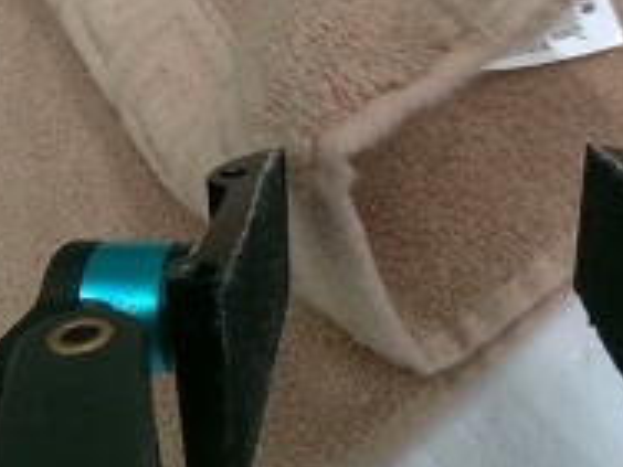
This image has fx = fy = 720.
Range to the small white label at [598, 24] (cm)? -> 17.8 centimetres.
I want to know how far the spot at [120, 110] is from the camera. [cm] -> 20.3 centimetres.
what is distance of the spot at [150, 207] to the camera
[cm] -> 19.1 centimetres.
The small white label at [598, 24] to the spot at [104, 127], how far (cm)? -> 13.7 centimetres.
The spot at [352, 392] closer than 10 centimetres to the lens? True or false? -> False.
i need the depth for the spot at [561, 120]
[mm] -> 172 millimetres.
